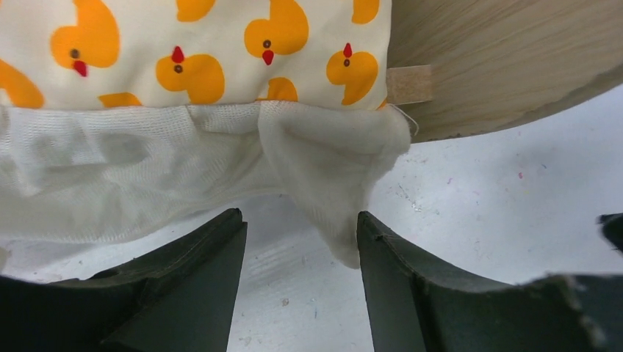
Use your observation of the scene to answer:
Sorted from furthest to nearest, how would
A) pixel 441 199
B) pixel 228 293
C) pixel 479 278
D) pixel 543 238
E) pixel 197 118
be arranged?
pixel 543 238
pixel 441 199
pixel 228 293
pixel 197 118
pixel 479 278

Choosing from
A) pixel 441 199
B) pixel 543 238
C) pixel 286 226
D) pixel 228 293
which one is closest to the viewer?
pixel 228 293

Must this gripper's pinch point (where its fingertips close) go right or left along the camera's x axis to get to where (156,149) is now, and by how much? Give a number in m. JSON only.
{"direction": "left", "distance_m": 0.045}

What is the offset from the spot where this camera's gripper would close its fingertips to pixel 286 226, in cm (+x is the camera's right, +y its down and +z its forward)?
(-1.1, 1.7, 7.7)

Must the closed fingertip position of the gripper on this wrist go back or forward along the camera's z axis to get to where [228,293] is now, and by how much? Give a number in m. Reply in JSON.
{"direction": "back", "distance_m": 0.029}

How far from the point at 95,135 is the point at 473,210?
261mm

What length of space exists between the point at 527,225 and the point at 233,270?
0.263m

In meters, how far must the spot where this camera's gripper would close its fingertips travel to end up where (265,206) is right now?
0.077

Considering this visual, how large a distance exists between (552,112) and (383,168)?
0.209 ft

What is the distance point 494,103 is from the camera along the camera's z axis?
9.5 cm

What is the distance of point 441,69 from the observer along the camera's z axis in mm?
112

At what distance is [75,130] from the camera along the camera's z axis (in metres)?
0.093

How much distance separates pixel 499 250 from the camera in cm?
26.7

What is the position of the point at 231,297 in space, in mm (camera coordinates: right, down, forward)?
(-30, 46, 124)

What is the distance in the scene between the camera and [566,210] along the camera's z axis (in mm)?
280

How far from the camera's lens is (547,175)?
275mm

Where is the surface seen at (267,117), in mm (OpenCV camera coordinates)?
(-14, -20, 101)

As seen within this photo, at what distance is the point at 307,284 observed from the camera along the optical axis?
23.2 cm

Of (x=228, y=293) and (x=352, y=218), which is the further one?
(x=352, y=218)

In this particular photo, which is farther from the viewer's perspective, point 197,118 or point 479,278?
point 197,118

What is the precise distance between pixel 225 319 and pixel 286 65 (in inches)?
3.58

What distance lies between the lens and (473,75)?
0.099m

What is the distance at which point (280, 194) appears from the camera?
22.3cm

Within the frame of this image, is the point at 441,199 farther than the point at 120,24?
Yes

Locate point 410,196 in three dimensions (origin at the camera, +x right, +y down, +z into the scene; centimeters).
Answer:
(7.8, 1.3, 24.7)

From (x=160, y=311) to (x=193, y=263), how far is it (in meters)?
0.019
